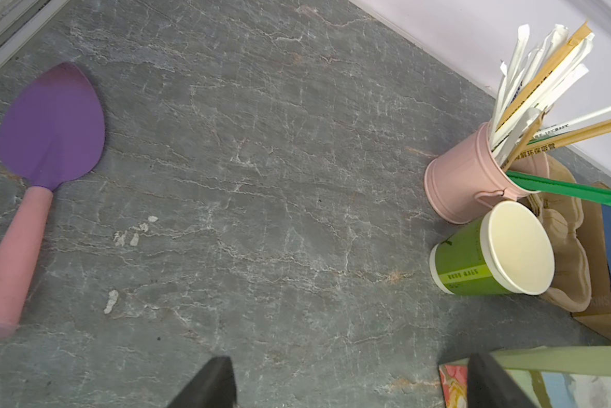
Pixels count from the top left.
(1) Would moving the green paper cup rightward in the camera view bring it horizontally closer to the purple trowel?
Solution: No
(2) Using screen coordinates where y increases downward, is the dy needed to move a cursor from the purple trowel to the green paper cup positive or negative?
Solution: Positive
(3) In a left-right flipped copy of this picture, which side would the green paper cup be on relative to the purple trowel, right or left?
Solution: Left
